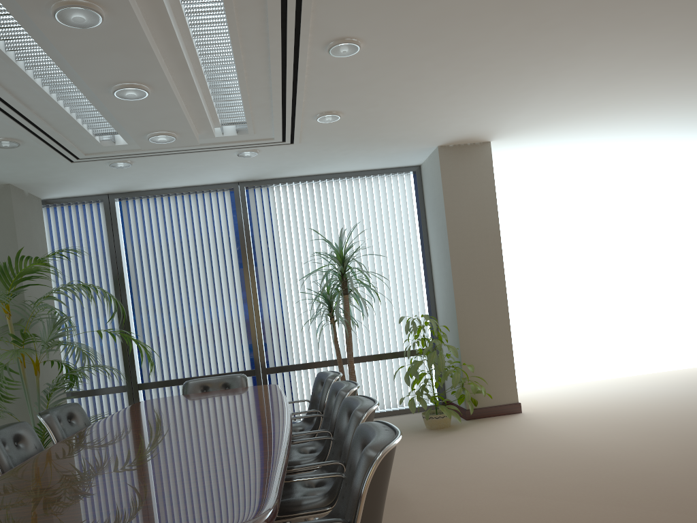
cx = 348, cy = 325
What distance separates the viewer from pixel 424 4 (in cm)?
340

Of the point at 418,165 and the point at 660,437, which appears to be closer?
the point at 660,437

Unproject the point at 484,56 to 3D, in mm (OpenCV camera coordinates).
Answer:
(967, -1902, 4253)

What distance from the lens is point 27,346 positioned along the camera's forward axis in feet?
20.2

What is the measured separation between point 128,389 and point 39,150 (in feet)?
9.73

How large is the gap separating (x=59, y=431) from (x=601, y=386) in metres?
6.39

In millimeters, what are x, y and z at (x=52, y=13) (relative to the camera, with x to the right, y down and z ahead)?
(-1316, -1388, 2671)

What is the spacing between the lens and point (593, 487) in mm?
4024

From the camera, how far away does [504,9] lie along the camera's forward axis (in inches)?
141

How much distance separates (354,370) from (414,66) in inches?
131

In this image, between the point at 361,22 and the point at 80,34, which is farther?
the point at 361,22

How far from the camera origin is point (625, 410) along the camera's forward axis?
626 cm

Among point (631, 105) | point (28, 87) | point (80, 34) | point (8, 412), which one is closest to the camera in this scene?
point (80, 34)

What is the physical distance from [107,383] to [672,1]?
21.6 ft

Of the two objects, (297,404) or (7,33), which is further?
(297,404)

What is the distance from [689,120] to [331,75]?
185 inches

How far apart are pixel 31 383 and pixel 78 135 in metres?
2.70

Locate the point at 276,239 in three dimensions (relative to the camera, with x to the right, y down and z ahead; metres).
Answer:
(-0.88, -1.06, 7.37)

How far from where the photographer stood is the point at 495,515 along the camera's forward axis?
147 inches

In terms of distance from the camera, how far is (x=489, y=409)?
6.68 meters

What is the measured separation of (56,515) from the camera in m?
2.19

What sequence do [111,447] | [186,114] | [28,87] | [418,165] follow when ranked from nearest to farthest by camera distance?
[111,447] < [28,87] < [186,114] < [418,165]

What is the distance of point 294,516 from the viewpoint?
9.98ft
